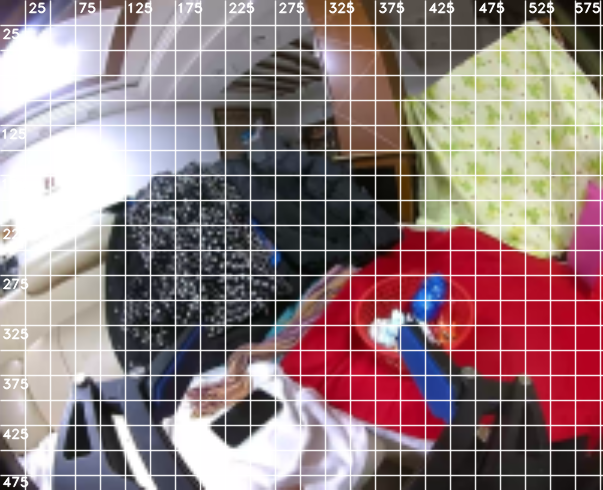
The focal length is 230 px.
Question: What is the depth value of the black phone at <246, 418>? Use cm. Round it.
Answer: About 36 centimetres.

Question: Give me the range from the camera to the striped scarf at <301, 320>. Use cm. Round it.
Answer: About 54 centimetres.

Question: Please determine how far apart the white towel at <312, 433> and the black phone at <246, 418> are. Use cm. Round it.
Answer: About 13 centimetres.

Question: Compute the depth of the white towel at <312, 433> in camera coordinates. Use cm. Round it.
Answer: About 32 centimetres.

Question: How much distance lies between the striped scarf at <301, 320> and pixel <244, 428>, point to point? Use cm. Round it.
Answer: About 28 centimetres.

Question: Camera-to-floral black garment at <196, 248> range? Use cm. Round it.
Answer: About 50 centimetres.

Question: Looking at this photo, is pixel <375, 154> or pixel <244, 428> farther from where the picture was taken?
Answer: Pixel <375, 154>.

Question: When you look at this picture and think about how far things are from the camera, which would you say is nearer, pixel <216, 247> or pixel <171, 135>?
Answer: Pixel <216, 247>.

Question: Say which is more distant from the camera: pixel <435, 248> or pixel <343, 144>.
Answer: Pixel <343, 144>.

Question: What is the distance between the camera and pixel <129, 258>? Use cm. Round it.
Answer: About 53 centimetres.

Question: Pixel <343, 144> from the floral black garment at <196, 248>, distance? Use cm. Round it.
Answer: About 107 centimetres.

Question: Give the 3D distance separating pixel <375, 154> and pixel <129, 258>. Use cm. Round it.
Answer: About 117 centimetres.

